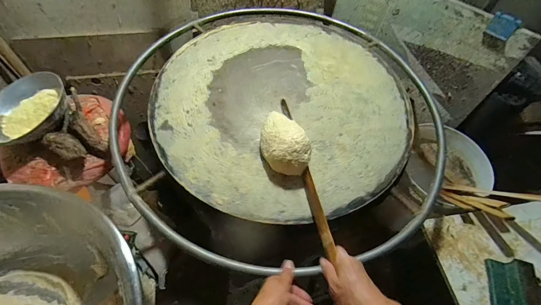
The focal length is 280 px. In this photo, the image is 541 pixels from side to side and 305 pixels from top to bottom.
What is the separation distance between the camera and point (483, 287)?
65.0cm

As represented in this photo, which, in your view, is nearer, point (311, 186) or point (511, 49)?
point (311, 186)

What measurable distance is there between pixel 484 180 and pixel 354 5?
73.2cm

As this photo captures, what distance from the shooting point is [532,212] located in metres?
0.766

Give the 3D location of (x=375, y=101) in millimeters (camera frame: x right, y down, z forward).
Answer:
(267, -128, 704)

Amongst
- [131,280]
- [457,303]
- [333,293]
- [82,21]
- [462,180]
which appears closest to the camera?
[333,293]

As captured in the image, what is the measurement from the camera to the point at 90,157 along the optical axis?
0.731 meters

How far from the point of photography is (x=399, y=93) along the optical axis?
2.387 ft

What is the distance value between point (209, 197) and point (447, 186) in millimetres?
722

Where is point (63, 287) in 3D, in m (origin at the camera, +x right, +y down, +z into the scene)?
(-0.467, 0.305, 0.626)

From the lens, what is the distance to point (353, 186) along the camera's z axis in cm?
57.7

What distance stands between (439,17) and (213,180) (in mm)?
866

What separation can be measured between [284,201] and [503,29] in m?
0.815

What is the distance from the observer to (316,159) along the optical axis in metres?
0.606

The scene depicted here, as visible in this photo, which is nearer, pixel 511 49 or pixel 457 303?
pixel 457 303

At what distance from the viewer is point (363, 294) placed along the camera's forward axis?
1.320ft

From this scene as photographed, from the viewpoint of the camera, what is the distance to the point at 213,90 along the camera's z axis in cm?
69.6

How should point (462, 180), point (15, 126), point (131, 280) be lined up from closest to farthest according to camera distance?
1. point (131, 280)
2. point (15, 126)
3. point (462, 180)

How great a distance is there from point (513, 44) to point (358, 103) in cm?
51.6

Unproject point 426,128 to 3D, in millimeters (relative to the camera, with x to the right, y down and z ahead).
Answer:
(495, -77, 883)

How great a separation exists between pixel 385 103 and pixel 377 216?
0.481m

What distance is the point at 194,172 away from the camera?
0.582 meters
